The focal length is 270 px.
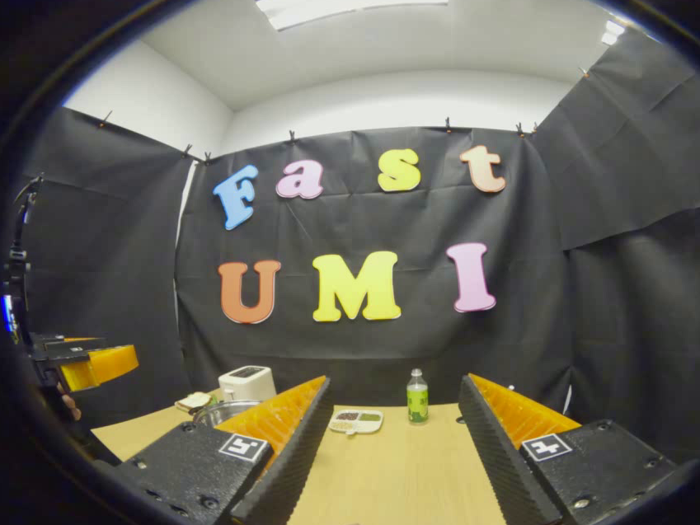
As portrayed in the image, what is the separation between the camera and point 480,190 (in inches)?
41.18

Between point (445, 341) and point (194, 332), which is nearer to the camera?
point (445, 341)

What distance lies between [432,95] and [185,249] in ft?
6.358

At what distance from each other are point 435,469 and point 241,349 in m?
0.979

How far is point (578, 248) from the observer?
2.485ft

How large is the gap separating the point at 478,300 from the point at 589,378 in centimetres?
61.1

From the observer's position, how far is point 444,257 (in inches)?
40.26

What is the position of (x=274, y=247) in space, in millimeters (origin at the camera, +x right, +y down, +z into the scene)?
(-348, -79, 1174)

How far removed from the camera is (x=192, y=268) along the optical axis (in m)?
1.230

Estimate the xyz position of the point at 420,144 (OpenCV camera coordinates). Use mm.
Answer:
(322, -675, 1169)

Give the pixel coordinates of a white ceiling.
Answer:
(392, 49)

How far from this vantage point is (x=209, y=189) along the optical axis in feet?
4.368

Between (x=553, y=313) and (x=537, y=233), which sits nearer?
(x=553, y=313)

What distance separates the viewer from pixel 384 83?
1.644 metres

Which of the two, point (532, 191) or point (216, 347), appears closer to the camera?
point (532, 191)

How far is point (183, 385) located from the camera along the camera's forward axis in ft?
3.242

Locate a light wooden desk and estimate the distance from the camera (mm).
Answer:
(400, 478), 374 mm

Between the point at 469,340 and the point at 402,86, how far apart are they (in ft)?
6.568

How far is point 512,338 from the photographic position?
870 mm
